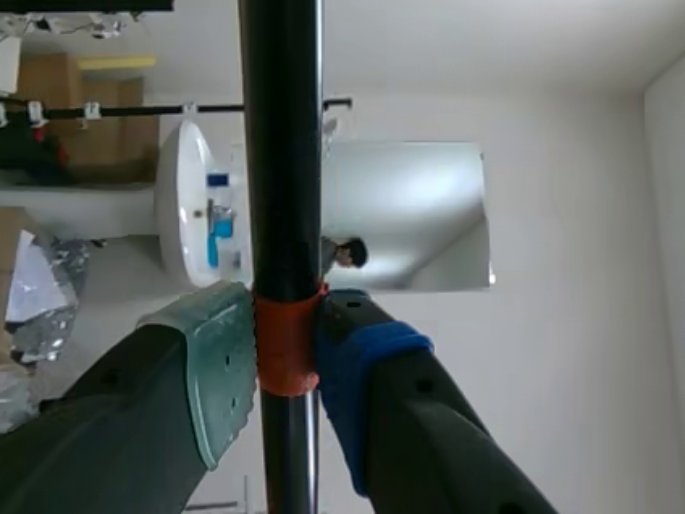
the spot at pixel (x=113, y=21) camera depth - 1.7 m
the spot at pixel (x=134, y=71) camera depth - 2.2 m
the spot at pixel (x=170, y=149) camera depth - 2.0 m
the spot at pixel (x=682, y=485) camera depth - 2.3 m
the spot at pixel (x=47, y=382) camera depth - 2.2 m
the spot at pixel (x=86, y=348) camera depth - 2.2 m
